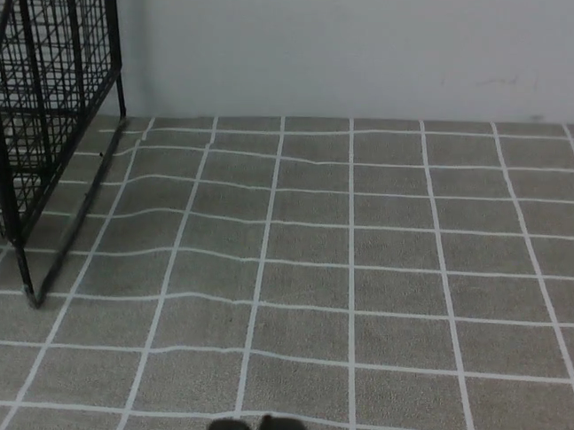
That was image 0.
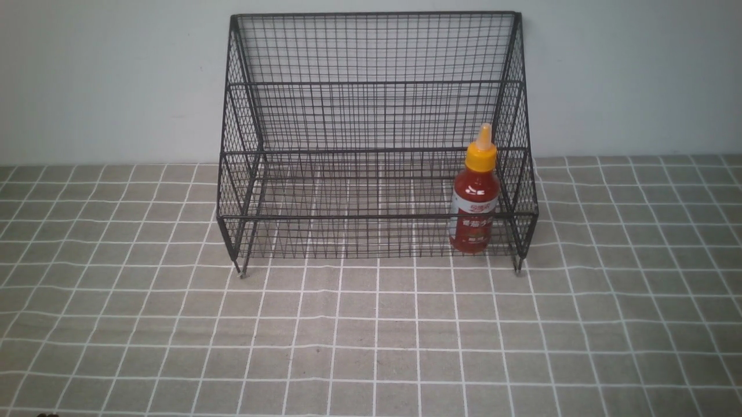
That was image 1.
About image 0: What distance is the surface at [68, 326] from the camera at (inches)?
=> approximately 14.9 inches
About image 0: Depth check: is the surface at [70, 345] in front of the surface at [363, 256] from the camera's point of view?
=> yes
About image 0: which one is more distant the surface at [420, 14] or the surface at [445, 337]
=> the surface at [420, 14]
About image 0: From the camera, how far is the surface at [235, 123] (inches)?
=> approximately 22.6 inches
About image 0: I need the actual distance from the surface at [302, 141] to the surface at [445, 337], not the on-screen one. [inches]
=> approximately 8.2 inches
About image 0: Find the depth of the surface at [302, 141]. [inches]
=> approximately 21.8 inches
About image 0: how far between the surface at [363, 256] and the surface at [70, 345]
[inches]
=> approximately 6.5 inches
